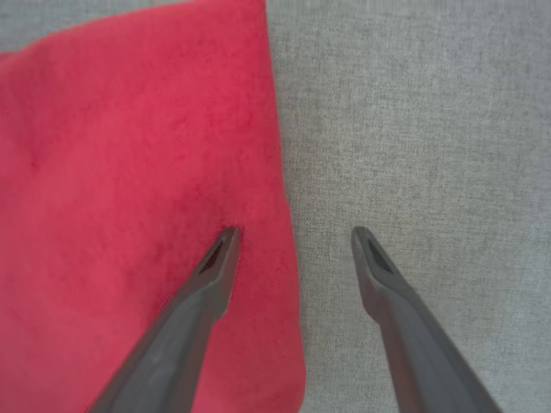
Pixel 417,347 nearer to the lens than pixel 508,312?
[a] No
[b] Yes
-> b
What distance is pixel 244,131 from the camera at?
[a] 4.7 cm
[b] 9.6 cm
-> b
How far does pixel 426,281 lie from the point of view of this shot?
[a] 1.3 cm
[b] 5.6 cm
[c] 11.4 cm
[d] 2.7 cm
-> c
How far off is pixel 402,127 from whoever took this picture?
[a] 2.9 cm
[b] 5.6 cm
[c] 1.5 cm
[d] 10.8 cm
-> d
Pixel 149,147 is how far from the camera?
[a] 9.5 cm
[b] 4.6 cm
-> a
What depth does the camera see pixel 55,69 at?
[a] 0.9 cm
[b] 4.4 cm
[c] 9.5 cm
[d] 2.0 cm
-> c
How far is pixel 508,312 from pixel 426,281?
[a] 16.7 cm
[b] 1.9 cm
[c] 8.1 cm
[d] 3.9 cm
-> d
